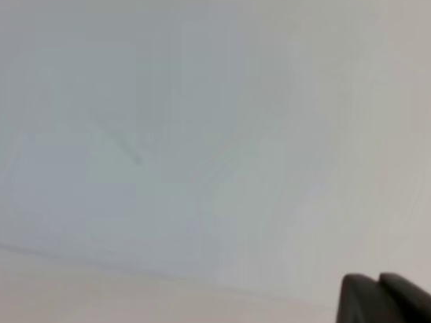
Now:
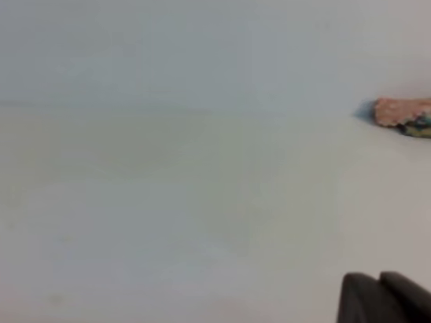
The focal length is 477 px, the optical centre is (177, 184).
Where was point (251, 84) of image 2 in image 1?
out of view
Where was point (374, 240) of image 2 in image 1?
out of view
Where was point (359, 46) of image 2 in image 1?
out of view
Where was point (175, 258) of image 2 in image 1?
out of view
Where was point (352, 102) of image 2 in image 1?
out of view
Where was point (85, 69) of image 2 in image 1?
out of view
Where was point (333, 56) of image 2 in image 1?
out of view
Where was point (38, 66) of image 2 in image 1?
out of view
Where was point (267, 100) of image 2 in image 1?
out of view
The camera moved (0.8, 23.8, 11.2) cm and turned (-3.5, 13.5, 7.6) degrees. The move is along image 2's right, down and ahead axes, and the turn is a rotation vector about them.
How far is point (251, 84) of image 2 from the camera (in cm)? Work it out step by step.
Match in image 1: out of view, so can't triangulate
Estimated depth ≈ 29.9 cm
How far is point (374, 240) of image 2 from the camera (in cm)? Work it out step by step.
Match in image 1: out of view, so can't triangulate
Estimated depth ≈ 20.6 cm
